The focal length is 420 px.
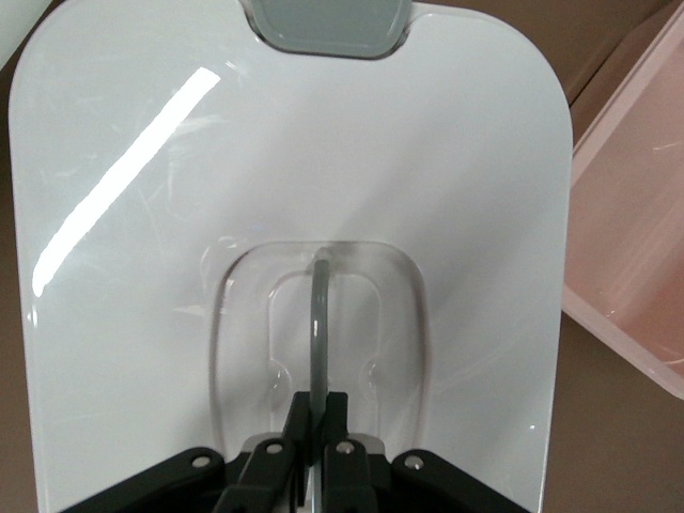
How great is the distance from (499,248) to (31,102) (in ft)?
0.637

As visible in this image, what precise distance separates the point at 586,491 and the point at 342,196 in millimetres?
487

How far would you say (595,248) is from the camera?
0.427 meters

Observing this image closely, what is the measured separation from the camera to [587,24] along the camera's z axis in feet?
1.315

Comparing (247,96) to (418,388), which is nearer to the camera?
(247,96)

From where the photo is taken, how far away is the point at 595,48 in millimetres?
404

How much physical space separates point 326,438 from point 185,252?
0.318 feet

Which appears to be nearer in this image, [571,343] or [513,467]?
[513,467]

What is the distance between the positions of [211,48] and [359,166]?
0.075 m

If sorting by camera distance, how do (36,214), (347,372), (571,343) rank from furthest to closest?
(571,343) → (347,372) → (36,214)

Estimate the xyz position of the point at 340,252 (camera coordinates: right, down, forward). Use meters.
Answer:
(-0.002, -0.004, 0.185)

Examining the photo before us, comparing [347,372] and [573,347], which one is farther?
[573,347]

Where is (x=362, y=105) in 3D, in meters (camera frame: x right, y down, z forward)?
(0.007, -0.065, 0.171)

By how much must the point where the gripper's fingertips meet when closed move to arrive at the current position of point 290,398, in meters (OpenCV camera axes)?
(-0.014, -0.001, 0.021)

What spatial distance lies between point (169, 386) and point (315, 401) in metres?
0.072

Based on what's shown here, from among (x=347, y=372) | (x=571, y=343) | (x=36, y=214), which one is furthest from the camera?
(x=571, y=343)

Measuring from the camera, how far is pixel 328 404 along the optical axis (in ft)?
0.485

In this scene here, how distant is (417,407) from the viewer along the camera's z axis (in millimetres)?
194

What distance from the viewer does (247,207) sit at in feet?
0.574

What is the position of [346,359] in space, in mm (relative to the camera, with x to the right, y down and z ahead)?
(1, 45, 189)

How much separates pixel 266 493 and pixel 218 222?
11.3 cm

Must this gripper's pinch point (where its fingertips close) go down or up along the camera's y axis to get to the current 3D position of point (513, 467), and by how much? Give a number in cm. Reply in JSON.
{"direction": "down", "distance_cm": 3.8}

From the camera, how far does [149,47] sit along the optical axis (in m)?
0.157

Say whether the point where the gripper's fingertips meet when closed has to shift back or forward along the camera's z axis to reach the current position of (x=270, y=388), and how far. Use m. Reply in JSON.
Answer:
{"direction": "forward", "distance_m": 0.020}

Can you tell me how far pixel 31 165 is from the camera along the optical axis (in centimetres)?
15.2

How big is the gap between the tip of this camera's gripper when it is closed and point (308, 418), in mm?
25

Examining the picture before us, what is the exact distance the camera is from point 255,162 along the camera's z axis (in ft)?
0.562
